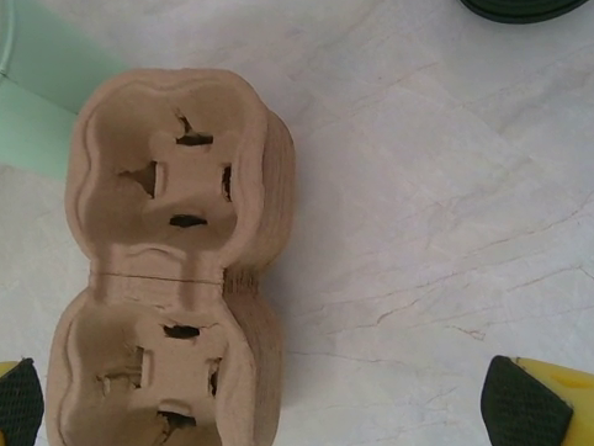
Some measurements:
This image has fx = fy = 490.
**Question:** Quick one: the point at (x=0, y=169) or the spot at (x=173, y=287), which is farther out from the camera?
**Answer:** the point at (x=0, y=169)

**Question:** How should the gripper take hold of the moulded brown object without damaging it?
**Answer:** Grip it gently by its narrow middle section, as moulded pulp can be crushed or torn.

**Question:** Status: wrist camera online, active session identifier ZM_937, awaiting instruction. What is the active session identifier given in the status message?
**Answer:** ZM_937

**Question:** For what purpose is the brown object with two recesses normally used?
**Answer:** Carrying drinks cups

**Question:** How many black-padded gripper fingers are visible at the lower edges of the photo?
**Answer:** Two fingers

